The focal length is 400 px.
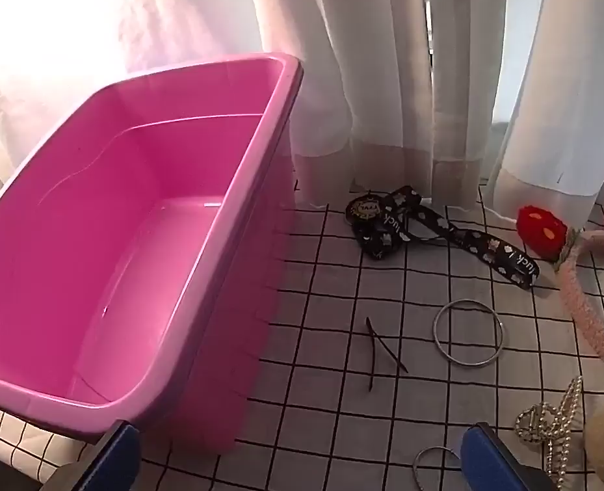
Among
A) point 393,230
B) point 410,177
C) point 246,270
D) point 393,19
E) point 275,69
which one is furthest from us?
point 410,177

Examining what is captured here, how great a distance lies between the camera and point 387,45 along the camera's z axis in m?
0.34

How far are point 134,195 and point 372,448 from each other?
1.300 ft

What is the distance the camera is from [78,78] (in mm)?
433

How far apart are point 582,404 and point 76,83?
67.8cm

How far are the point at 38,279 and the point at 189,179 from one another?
8.78 inches

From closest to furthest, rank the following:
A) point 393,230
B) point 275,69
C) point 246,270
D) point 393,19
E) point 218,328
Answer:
1. point 218,328
2. point 246,270
3. point 393,19
4. point 275,69
5. point 393,230

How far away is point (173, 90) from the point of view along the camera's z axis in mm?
396

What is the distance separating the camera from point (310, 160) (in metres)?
0.43

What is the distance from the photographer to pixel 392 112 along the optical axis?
0.39m

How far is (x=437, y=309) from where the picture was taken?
14.46 inches

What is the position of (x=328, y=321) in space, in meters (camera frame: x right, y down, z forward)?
(0.025, 0.072, 0.372)

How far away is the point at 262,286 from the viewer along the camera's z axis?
33.9 centimetres

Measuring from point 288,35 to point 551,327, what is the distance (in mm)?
376

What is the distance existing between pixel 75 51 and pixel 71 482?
0.52 meters

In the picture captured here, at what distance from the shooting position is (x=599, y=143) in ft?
1.01

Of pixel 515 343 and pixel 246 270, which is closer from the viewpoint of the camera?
pixel 246 270

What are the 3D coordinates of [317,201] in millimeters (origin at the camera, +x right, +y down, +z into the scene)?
(18, -53, 473)

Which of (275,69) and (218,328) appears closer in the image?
(218,328)

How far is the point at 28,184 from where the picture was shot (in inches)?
12.32

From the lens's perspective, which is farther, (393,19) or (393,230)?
(393,230)

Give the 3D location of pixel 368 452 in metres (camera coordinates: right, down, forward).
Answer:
(0.055, 0.165, 0.287)

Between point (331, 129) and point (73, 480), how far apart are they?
39.8 cm
